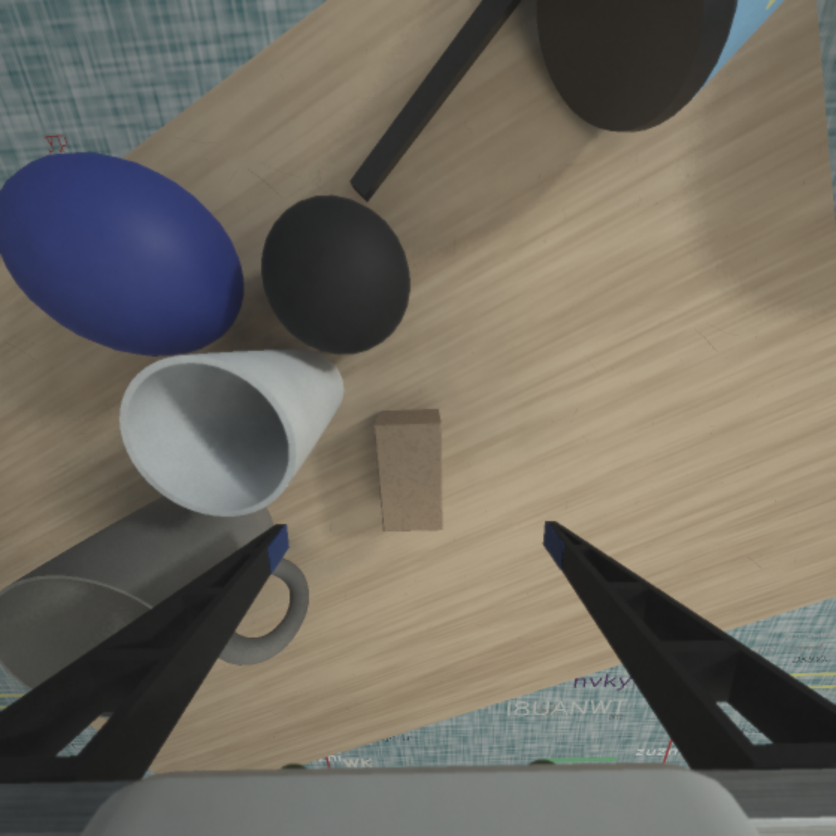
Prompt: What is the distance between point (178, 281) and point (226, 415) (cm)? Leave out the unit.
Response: 5.2

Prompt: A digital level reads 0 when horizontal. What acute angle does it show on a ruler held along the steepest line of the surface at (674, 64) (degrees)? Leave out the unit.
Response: 90

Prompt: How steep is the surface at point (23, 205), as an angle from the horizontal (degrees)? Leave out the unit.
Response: 22

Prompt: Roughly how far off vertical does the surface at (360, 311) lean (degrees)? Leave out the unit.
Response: 54

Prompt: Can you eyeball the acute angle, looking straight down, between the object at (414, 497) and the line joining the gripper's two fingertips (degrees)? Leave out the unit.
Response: 88

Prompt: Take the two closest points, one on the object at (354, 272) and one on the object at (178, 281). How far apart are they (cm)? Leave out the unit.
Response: 1.3

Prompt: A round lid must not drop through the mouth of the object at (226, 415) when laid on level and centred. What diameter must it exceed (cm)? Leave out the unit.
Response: 4.7

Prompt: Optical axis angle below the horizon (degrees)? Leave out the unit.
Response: 72

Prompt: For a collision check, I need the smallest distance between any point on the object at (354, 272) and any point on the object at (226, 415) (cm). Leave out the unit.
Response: 0.6

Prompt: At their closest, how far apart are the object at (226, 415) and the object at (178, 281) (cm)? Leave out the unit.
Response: 1.4

